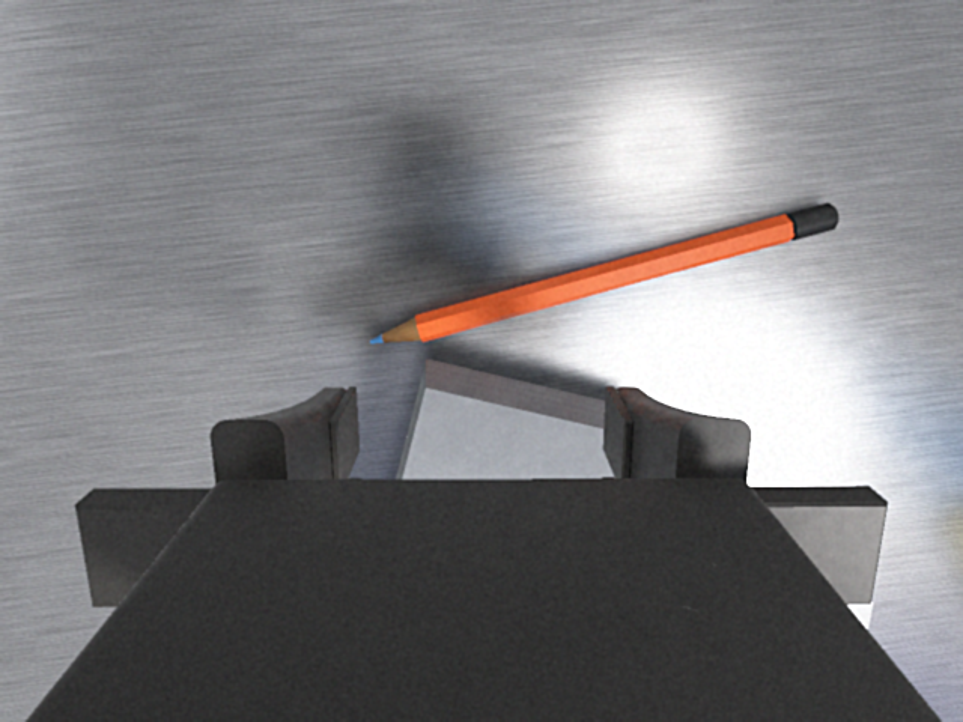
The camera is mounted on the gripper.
Input: how should u move the fingers to reach the pencil (side, height, depth)
Output: 34 mm right, 24 mm up, 37 mm forward
Input: To get the tool pointing straight at the point at <14, 649>, which way do I go and by how much?
Output: 133 mm left, 82 mm down
Input: Tell me the end-effector-frame translation to the point at <429, 254>.
Output: 13 mm left, 29 mm up, 40 mm forward
Input: How far into the scene is the point at <72, 388>, counting from the camera?
Output: 185 mm
Input: What lateral offset do the fingertips have to make up to be aligned with the point at <72, 388>?
Output: 105 mm left
Input: What forward advance puts the fingertips level with the point at <14, 649>?
Output: 33 mm
